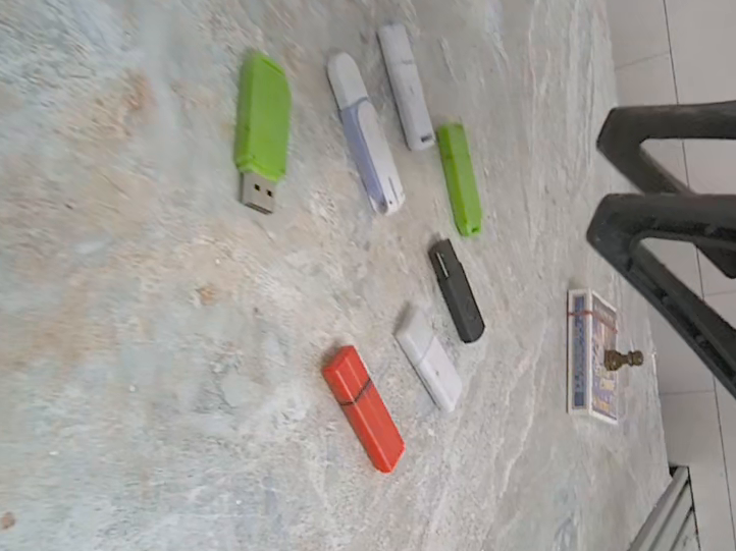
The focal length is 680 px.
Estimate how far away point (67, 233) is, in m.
0.187
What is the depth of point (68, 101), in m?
0.191
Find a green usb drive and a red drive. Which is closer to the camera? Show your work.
Green usb drive: pixel (263, 83), depth ≈ 24.6 cm
Red drive: pixel (345, 371), depth ≈ 27.3 cm
Depths: 24.6 < 27.3
Answer: green usb drive
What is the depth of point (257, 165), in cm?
24.2
